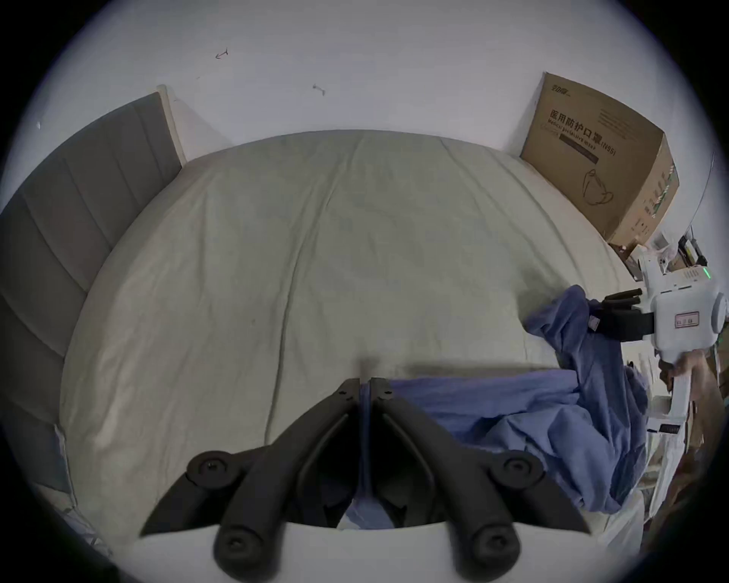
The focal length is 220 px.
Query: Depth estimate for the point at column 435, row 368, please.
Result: 18.4 centimeters
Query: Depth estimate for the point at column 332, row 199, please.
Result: 33.0 centimeters
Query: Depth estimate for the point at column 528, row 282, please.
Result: 25.0 centimeters
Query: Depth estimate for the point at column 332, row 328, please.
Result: 20.3 centimeters
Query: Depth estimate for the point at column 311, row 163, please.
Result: 42.2 centimeters
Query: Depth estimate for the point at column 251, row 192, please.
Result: 34.8 centimeters
